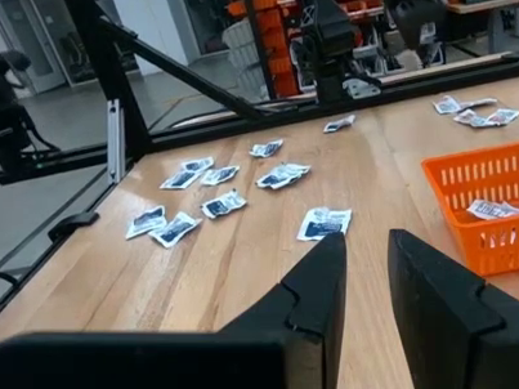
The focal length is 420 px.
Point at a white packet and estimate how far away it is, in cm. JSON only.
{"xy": [326, 222], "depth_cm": 42.2}
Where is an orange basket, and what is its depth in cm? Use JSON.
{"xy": [495, 173], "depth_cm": 37.4}
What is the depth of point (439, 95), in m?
0.705
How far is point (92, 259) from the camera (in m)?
0.458
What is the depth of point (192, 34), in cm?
487.1
